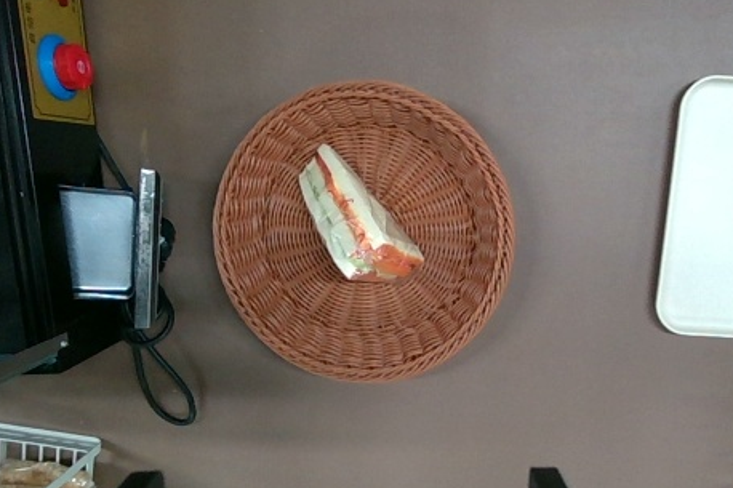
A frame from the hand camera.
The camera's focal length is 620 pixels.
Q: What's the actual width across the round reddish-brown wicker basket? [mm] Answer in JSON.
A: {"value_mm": 294}
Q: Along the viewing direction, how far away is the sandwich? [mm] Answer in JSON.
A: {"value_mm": 543}
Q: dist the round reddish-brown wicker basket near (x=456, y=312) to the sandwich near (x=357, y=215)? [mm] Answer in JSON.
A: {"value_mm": 158}
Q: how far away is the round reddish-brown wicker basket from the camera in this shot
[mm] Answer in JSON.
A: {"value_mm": 634}
